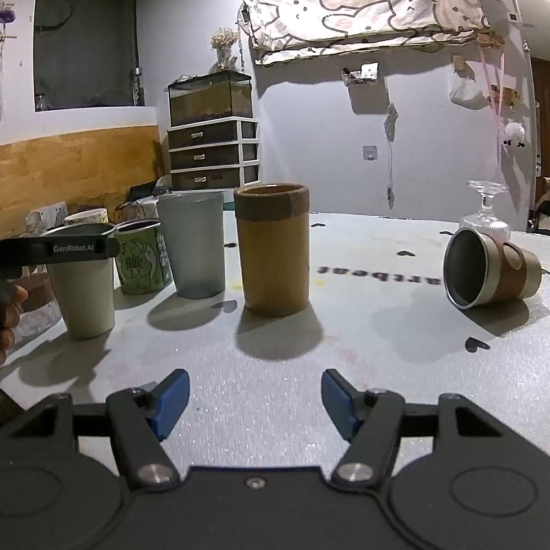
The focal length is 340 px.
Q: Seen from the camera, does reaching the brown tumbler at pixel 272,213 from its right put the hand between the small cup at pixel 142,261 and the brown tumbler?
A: no
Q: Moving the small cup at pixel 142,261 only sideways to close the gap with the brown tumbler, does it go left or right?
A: right
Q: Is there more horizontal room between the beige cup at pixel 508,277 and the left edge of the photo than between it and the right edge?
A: yes
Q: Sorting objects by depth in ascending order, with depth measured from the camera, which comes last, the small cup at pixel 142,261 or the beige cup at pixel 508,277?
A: the small cup
